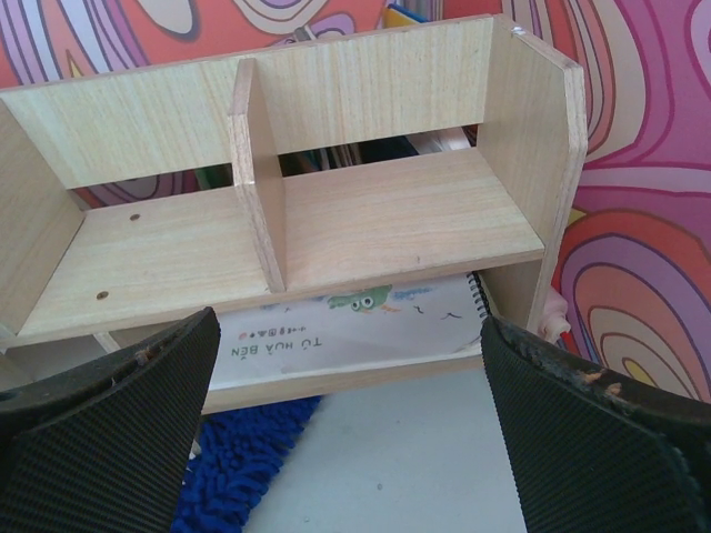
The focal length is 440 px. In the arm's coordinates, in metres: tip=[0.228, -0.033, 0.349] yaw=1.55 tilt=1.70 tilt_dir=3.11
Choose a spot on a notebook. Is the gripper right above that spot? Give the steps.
Notebook: at (356, 322)
Spot straight below the gripper: (373, 450)
Error right in the image ≈ -0.022 m
Error up in the image ≈ 0.174 m
Image right, in the arm's axes = (cos(yaw), sin(yaw)) = (cos(1.55), sin(1.55)) = (0.021, 1.000)
Image up, in the arm's axes = (-sin(yaw), cos(yaw)) = (-1.000, 0.021)
Move = error right · image right + error up · image up = -0.022 · (0.021, 1.000) + 0.174 · (-1.000, 0.021) = (-0.174, -0.018) m
New position = tip + move = (0.228, -0.033) + (-0.174, -0.018) = (0.054, -0.051) m
Distance to move = √((-0.174)² + (-0.018)²) = 0.175 m
Lined up (within 0.02 m)? 0.175 ≥ 0.02, so no
